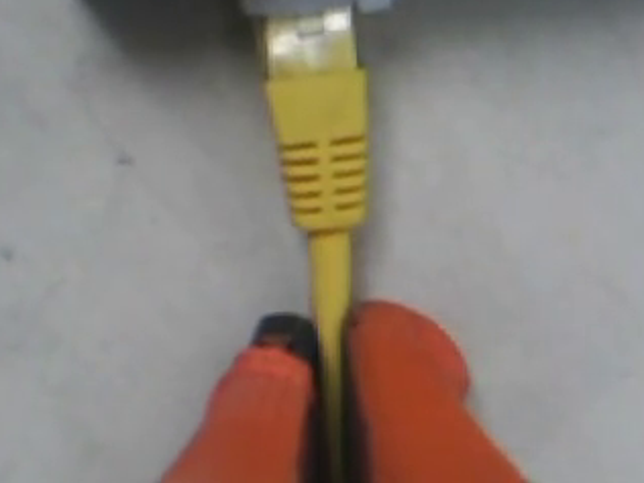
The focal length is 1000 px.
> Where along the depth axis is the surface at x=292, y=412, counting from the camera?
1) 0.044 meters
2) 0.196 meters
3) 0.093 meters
3
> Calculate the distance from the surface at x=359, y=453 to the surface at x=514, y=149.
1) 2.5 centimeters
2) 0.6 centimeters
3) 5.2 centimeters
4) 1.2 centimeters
3
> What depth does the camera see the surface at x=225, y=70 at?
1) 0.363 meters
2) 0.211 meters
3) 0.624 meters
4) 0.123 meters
4
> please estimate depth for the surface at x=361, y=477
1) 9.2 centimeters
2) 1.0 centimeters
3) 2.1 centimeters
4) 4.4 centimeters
1
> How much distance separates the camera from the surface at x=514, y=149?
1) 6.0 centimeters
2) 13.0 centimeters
2
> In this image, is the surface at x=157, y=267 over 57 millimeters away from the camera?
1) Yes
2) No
1
